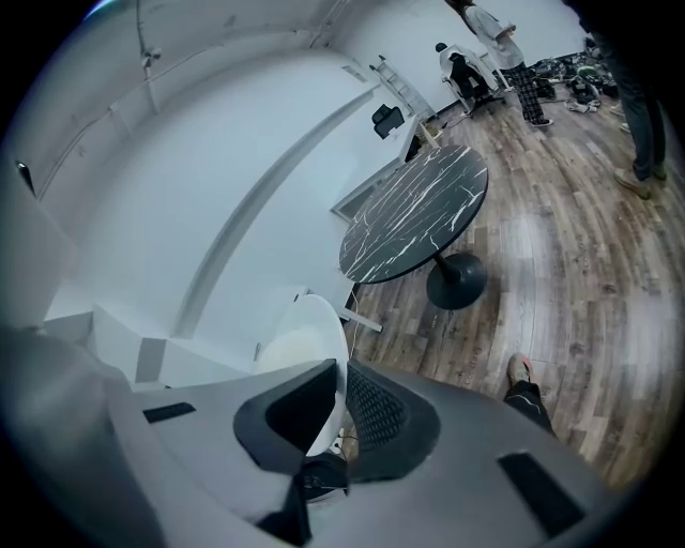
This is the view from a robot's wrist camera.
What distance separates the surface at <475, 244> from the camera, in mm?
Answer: Close to 956mm.
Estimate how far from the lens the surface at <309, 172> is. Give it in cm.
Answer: About 164.0cm.
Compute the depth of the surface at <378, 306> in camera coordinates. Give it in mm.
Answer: Around 1486mm.
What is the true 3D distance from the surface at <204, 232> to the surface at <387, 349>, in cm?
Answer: Around 176.3cm, point to point.
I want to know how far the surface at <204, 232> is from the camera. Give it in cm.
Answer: Approximately 108.9cm.
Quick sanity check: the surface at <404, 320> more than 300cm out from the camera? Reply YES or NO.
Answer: NO
